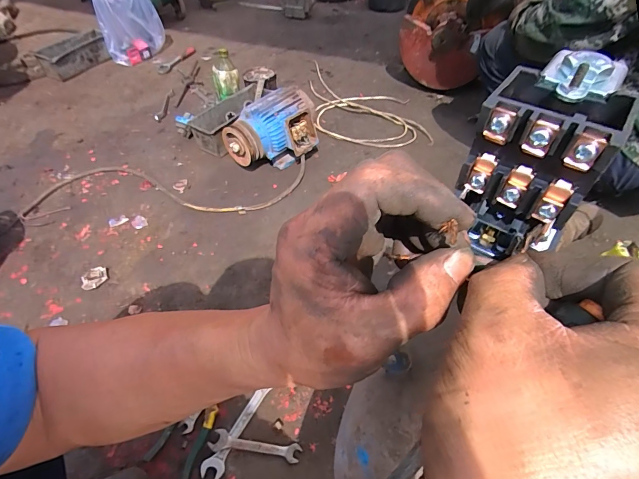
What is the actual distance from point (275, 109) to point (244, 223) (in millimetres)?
344

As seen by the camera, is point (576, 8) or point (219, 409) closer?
point (219, 409)

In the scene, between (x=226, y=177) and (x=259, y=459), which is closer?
(x=259, y=459)

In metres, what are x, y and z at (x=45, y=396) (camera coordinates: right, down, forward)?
(-0.193, 0.111, 0.250)

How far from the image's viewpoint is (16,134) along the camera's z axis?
129.8 cm

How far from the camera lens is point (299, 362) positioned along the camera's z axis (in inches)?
6.17

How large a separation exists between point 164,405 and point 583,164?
266mm

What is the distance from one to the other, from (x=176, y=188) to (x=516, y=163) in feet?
3.441

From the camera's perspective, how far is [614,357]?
0.089 m

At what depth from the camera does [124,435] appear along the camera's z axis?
0.263m

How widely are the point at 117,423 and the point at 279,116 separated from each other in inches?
35.59

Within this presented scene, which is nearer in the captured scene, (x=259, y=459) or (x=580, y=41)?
(x=259, y=459)

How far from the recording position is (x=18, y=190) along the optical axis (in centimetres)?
108.8

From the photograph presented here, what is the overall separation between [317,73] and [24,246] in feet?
3.997

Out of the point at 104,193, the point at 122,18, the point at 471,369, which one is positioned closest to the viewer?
the point at 471,369

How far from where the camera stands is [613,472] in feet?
0.255

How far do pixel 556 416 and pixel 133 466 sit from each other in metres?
0.679

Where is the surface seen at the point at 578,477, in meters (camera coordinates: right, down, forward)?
(0.060, 0.055, 0.079)

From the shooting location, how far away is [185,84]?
1.484m

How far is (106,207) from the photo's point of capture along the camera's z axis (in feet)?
3.336

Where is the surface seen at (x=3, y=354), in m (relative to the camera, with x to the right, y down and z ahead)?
(-0.222, 0.081, 0.250)

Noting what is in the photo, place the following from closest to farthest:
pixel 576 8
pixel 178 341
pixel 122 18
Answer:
pixel 178 341, pixel 576 8, pixel 122 18

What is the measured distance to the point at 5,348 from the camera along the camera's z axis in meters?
0.255
